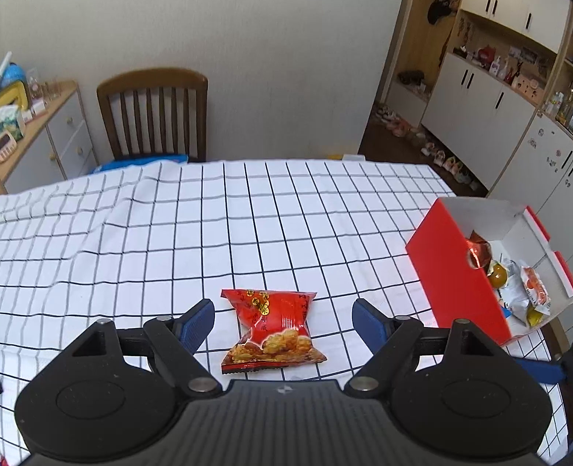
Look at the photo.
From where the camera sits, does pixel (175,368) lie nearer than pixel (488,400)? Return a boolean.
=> False
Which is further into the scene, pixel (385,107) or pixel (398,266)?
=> Pixel (385,107).
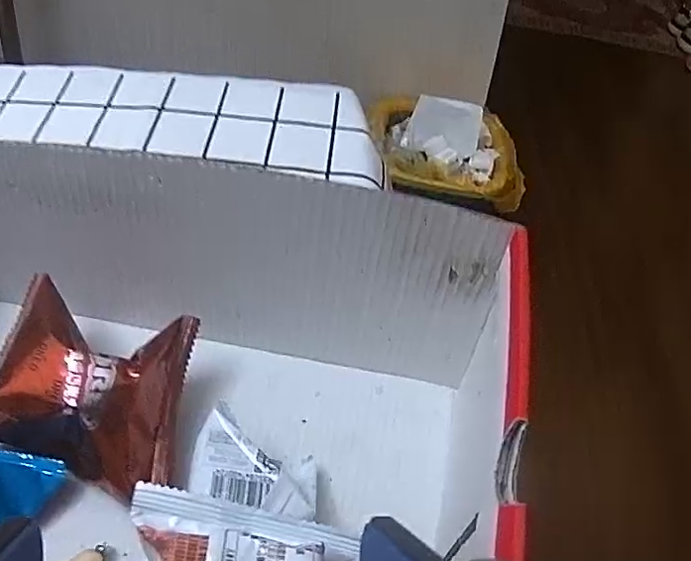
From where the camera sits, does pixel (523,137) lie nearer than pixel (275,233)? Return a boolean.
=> False
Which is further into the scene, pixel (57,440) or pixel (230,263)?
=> Pixel (230,263).
